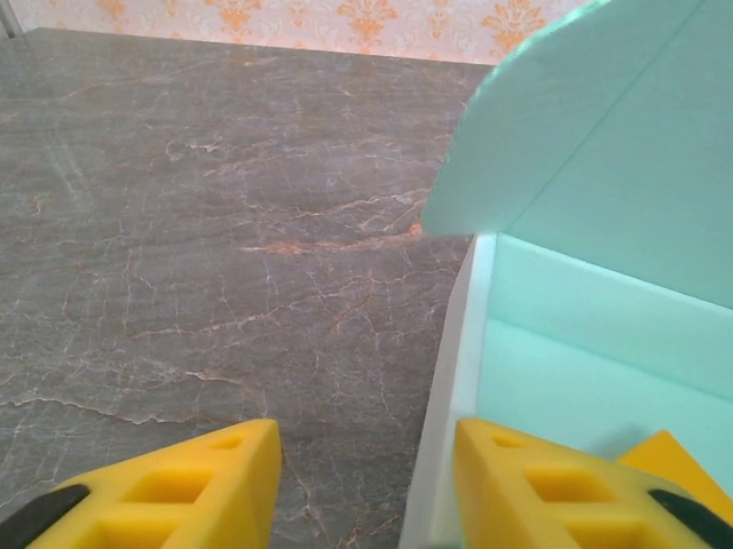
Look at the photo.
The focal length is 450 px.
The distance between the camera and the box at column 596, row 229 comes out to 14 cm.
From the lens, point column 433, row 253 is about 24 cm away.
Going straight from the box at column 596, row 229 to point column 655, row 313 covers 5 cm.
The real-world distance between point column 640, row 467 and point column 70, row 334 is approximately 22 cm.
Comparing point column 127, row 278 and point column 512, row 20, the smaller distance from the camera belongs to point column 127, row 278.
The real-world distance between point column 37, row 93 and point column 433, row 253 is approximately 37 cm.
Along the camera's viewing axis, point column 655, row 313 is 16 cm out.
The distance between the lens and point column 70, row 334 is 20 cm.
